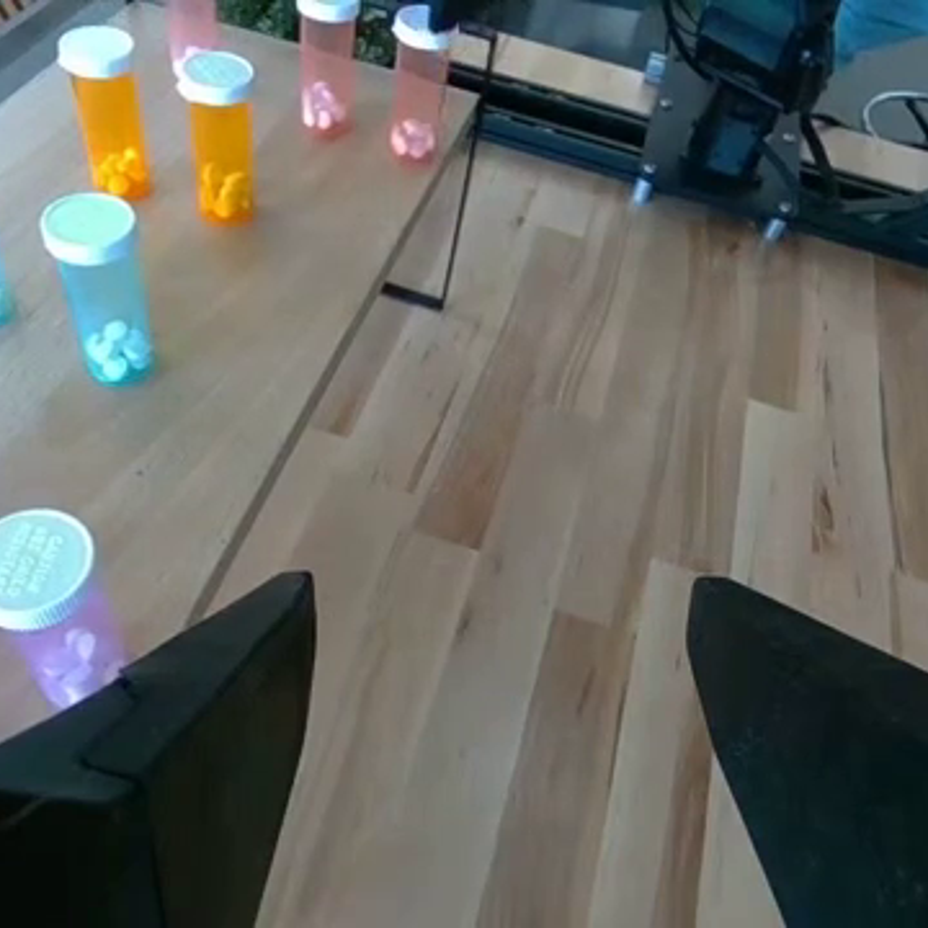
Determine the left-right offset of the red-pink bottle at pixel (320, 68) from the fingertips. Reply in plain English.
Just about 6.8cm to the left.
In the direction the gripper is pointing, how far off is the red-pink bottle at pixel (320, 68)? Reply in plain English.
32.4cm more.
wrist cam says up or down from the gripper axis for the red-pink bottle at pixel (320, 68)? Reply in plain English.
Shift up, then it points at the red-pink bottle at pixel (320, 68).
